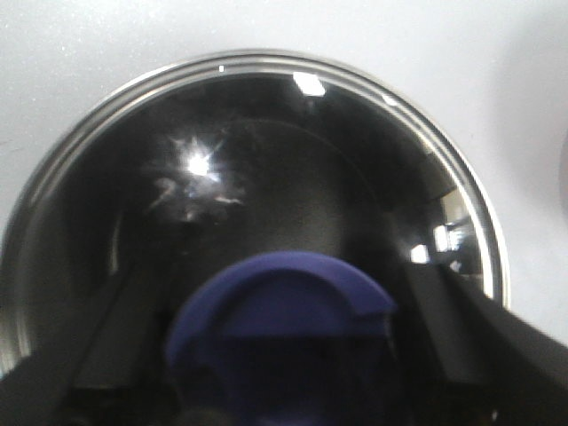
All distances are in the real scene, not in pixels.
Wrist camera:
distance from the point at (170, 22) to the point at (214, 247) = 116 mm
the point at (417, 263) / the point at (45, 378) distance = 80 mm
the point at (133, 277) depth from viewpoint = 97 mm
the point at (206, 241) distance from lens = 213 mm
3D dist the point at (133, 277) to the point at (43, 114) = 156 mm
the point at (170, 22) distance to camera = 222 mm
